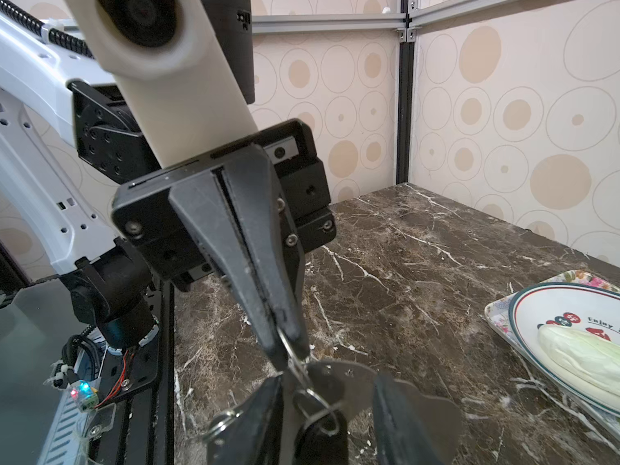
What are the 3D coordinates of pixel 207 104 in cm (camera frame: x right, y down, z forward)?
(-4.5, -5.3, 12.6)

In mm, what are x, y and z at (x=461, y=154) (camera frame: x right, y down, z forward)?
(405, -193, 708)

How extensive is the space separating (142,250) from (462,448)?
0.32 metres

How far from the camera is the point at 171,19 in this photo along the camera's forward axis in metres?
0.09

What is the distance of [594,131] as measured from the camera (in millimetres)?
454

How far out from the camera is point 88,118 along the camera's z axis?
0.721ft

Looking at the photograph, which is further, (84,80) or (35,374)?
(35,374)

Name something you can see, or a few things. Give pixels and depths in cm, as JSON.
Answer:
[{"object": "white plate", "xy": [614, 311], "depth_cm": 34.4}, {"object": "black fob", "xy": [319, 445], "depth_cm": 8.8}, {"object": "dark marble counter", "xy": [403, 266], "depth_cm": 51.2}]

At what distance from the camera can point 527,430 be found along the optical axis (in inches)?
10.43

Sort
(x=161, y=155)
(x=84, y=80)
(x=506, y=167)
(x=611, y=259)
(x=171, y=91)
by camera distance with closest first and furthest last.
(x=171, y=91), (x=161, y=155), (x=84, y=80), (x=611, y=259), (x=506, y=167)

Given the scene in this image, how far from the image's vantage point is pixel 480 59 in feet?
1.98

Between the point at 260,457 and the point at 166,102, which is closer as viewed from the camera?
the point at 260,457

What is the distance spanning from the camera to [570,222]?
1.698ft

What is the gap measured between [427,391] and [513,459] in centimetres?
8.9

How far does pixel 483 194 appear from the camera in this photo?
675 millimetres

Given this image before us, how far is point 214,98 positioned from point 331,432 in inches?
5.17

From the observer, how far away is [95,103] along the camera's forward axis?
0.22 meters

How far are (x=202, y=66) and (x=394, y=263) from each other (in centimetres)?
47.8
